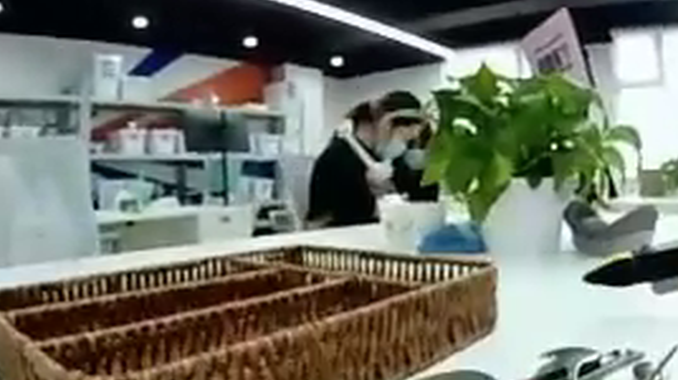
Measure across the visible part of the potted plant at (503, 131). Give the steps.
Actual size ≈ 25.2 cm
Edges: (455, 83), (568, 196)
Size in pixels = √((568 − 455)² + (196 − 83)²) = 160 px
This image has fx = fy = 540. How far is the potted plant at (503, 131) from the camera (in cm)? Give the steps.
Depth = focal length × actual size / size in pixels = 540 × 25.2 / 160 = 85.0 cm
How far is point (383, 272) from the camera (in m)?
0.51
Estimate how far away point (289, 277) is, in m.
0.45
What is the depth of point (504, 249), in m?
0.84
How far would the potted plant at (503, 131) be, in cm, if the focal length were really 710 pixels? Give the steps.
Depth = focal length × actual size / size in pixels = 710 × 25.2 / 160 = 111.8 cm
